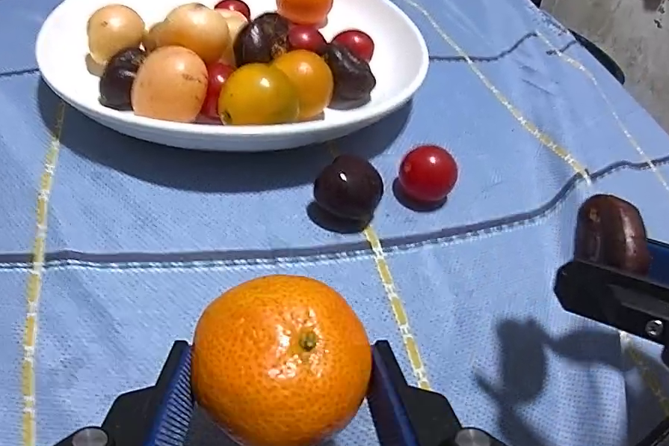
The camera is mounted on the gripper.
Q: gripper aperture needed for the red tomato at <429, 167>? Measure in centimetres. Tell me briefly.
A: Somewhere near 2.9 centimetres.
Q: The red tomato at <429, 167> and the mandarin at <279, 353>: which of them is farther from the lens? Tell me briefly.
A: The red tomato, I'd say.
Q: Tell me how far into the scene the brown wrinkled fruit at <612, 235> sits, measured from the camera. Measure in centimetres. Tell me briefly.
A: Around 12.1 centimetres.
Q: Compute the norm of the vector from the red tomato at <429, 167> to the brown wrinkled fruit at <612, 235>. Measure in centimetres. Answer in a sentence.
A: My estimate is 11.0 centimetres.
